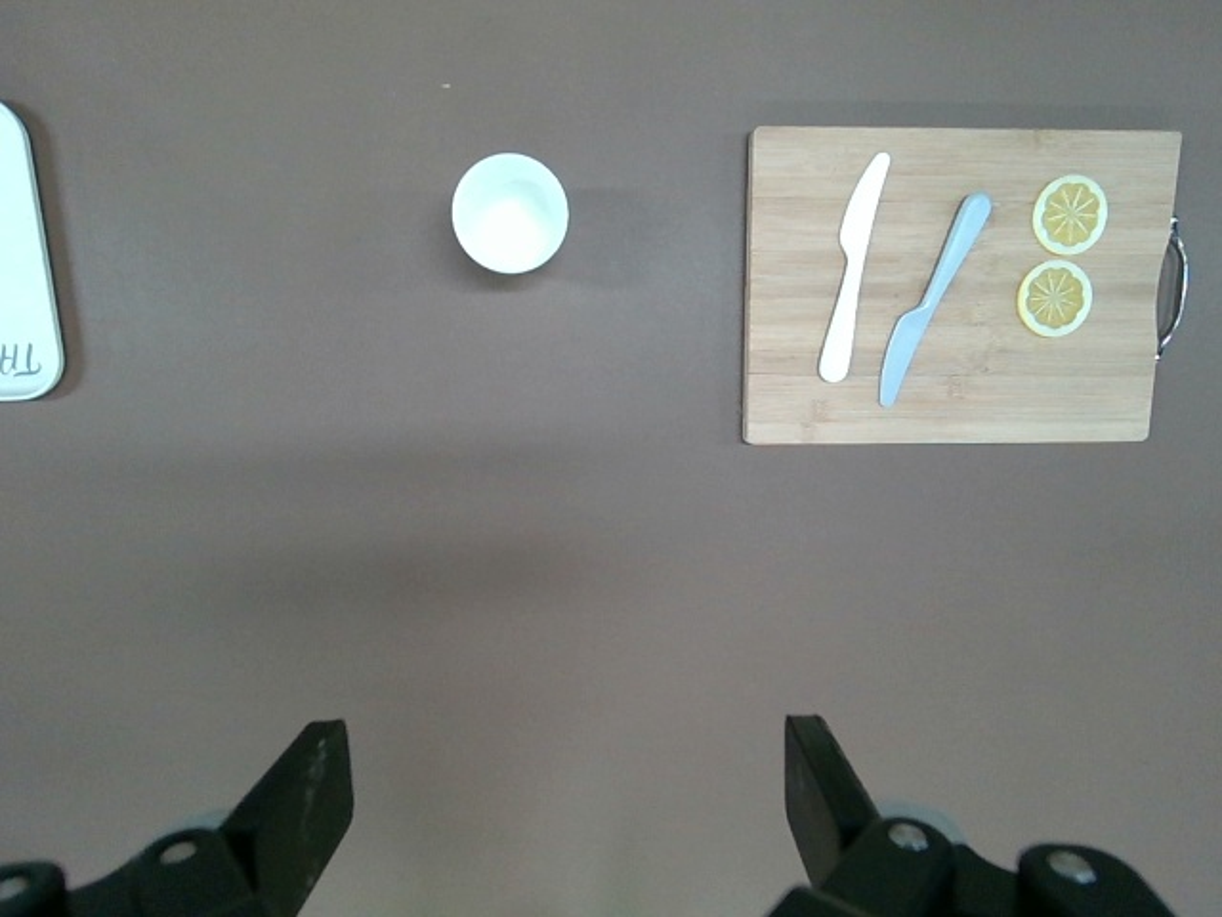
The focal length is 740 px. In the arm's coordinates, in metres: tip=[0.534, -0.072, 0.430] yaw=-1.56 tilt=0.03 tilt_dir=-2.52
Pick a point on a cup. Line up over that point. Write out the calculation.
Cup: at (510, 205)
Going straight down, the gripper lands at: (588, 462)
Error right in the picture ≈ -0.051 m
Error up in the picture ≈ 0.189 m
Picture right, in the arm's axes = (cos(yaw), sin(yaw)) = (cos(-1.56), sin(-1.56)) = (0.011, -1.000)
Picture up, in the arm's axes = (-sin(yaw), cos(yaw)) = (1.000, 0.011)
Move = error right × picture right + error up × picture up = -0.051 × (0.011, -1.000) + 0.189 × (1.000, 0.011) = (0.188, 0.053) m
Target = tip + move = (0.534, -0.072) + (0.188, 0.053) = (0.722, -0.019) m
Length of the move = √(0.188² + 0.053²) = 0.195 m
Lined up already (within 0.02 m)? 0.195 ≥ 0.02, so no
